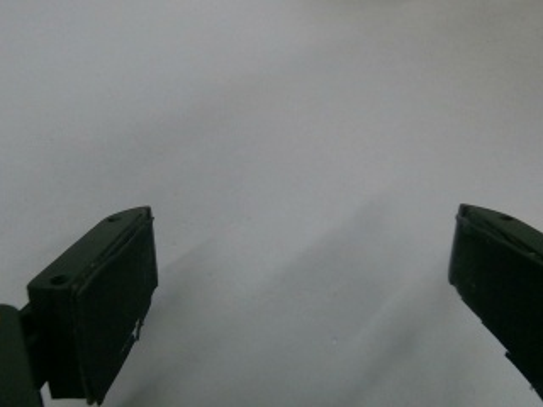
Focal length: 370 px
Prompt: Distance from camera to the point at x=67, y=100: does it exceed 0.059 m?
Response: Yep

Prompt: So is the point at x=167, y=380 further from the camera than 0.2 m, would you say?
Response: Nope

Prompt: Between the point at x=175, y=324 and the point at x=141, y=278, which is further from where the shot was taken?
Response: The point at x=175, y=324

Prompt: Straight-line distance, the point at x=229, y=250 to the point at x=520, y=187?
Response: 0.114 m

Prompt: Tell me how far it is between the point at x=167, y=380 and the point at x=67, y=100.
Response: 0.113 m

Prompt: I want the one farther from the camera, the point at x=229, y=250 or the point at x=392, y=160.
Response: The point at x=392, y=160

